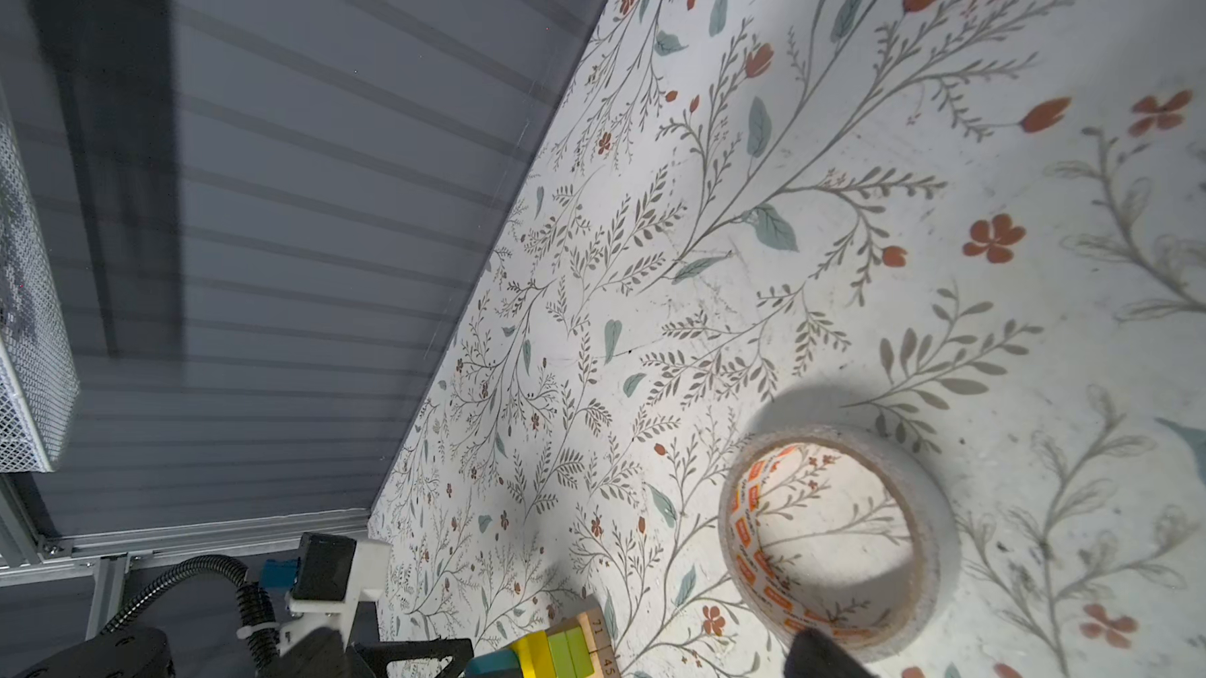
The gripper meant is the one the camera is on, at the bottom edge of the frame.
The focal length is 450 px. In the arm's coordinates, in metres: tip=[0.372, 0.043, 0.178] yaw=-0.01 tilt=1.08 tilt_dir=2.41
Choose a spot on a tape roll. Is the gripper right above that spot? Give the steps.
Tape roll: pixel (839, 536)
Spot straight below the gripper: (882, 556)
Offset right in the image ≈ -0.016 m
Offset up in the image ≈ 0.006 m
Image right, in the arm's axes = (cos(yaw), sin(yaw)) = (cos(-0.01), sin(-0.01)) = (1.000, -0.010)
Image up, in the arm's axes = (-sin(yaw), cos(yaw)) = (0.010, 1.000)
Move = offset right * image right + offset up * image up = -0.016 * (1.000, -0.010) + 0.006 * (0.010, 1.000) = (-0.016, 0.006) m
Target = tip + move = (0.372, 0.043) + (-0.016, 0.006) = (0.356, 0.049) m
Distance to move = sqrt((-0.016)^2 + 0.006^2) = 0.017 m
Lined up (within 0.02 m)? 0.017 < 0.02, so yes
